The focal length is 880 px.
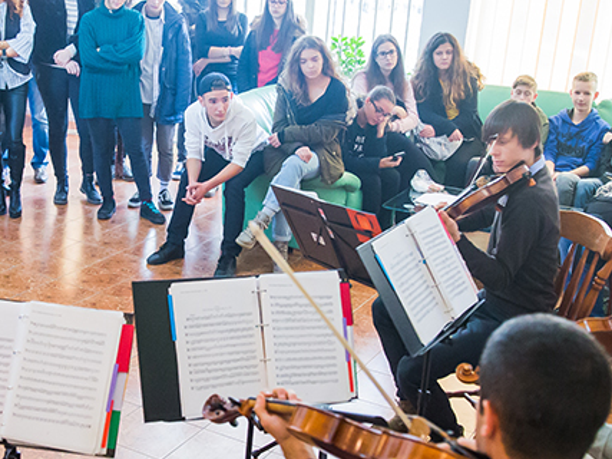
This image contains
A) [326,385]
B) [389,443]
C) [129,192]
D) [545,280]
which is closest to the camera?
[389,443]

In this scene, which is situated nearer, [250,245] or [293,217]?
[293,217]

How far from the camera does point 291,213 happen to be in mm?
3735

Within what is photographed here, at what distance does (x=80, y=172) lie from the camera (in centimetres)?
668

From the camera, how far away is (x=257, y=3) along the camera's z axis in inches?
323

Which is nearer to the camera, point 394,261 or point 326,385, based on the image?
point 326,385

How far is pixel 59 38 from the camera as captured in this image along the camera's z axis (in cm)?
566

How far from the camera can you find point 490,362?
1400 millimetres

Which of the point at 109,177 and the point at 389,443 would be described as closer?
the point at 389,443

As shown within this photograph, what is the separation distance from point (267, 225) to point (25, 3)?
211cm

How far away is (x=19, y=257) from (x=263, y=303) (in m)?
3.04

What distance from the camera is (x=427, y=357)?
9.15 feet

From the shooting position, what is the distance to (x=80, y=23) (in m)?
5.36

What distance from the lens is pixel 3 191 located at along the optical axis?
18.2ft

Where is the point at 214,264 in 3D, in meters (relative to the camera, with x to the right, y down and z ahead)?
(-0.53, 0.20, 5.01)

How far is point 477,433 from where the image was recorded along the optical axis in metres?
1.43

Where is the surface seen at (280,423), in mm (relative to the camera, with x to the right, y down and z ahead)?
(-50, 376, 1691)

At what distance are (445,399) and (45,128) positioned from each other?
471cm

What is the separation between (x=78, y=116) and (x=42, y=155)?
42.8 inches

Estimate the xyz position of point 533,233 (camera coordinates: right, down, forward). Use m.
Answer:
(0.73, 0.02, 2.97)

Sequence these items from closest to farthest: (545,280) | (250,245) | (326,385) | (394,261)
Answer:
(326,385), (394,261), (545,280), (250,245)

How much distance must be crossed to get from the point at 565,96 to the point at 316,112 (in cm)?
208

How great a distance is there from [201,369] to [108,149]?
3766mm
